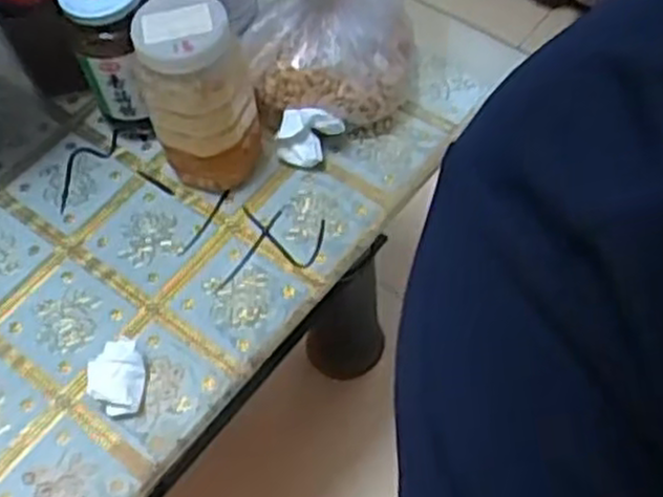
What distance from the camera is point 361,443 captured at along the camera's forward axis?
1085mm

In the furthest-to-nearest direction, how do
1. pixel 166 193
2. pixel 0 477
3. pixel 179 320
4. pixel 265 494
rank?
pixel 265 494 → pixel 166 193 → pixel 179 320 → pixel 0 477

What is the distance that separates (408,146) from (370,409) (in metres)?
0.487

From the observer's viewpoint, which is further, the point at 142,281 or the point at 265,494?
the point at 265,494

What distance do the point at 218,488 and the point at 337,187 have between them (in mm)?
488

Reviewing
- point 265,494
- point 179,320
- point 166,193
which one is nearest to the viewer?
point 179,320

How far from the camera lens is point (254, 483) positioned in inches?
40.26

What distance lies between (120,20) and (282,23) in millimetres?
136

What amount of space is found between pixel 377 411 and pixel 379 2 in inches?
22.19

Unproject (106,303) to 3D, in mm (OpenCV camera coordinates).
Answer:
(-185, 45, 657)

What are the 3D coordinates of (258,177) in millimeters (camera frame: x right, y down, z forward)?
(-64, -62, 707)

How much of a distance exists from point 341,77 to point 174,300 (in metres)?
0.237

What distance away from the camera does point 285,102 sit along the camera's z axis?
0.704 meters

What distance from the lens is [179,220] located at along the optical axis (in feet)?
2.281

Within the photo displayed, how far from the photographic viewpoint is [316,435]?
106.3cm

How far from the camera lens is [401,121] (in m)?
0.730

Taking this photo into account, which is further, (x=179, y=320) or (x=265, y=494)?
(x=265, y=494)

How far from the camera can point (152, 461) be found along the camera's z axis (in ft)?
1.901

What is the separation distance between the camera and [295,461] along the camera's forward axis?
104.9cm

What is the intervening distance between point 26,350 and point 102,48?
25.1 cm

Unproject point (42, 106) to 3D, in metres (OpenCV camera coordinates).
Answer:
(-0.281, -0.138, 0.780)

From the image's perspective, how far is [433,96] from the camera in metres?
0.753
